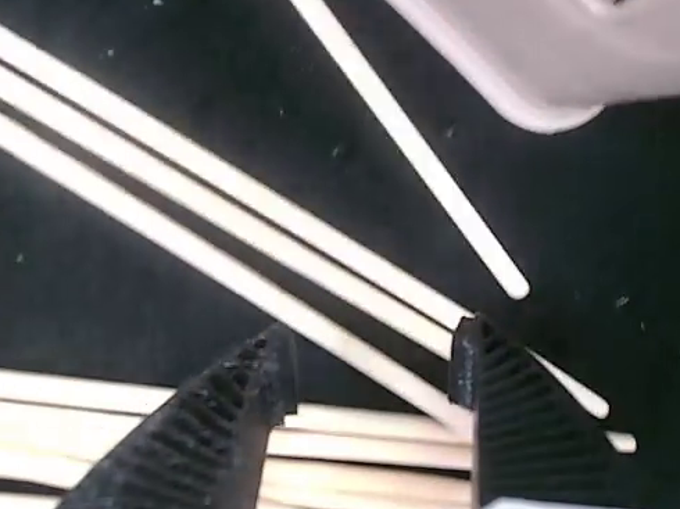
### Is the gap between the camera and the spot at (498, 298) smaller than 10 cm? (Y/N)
N

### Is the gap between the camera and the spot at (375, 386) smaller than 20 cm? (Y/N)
Y

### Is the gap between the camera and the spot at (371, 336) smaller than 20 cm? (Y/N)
Y

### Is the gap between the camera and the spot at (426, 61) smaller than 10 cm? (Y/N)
N

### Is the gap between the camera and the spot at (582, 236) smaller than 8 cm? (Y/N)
N

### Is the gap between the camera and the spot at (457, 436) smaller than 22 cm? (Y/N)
Y

